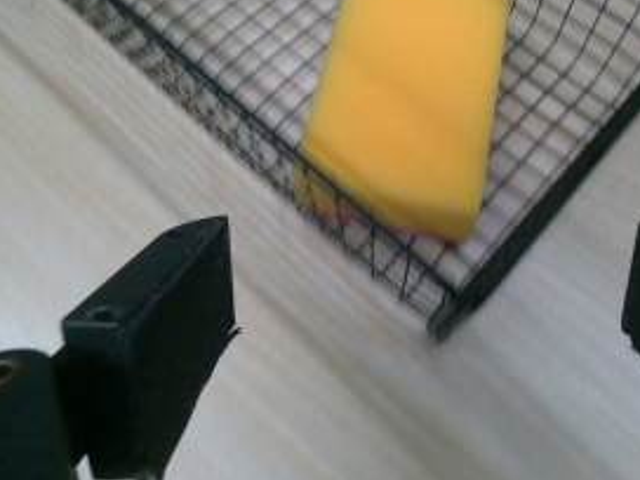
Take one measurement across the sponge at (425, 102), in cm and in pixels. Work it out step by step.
Physical span ~ 6.7 cm
Endpoints: (318, 82), (492, 115)
Apparent span = sqrt((492 - 318)**2 + (115 - 82)**2) = 177 px
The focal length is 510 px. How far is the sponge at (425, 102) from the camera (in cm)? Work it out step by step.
Distance from the camera = focal length * physical span / apparent span = 510 * 6.7 / 177 = 19.3 cm
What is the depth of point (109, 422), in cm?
6.5
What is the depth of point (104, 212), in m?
0.211
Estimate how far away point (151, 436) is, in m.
0.067
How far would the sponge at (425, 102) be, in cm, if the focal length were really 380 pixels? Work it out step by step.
Distance from the camera = focal length * physical span / apparent span = 380 * 6.7 / 177 = 14.4 cm
